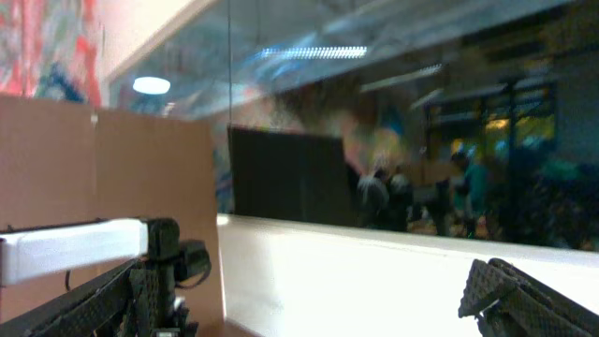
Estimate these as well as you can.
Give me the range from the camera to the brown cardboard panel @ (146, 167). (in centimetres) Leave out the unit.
106.2
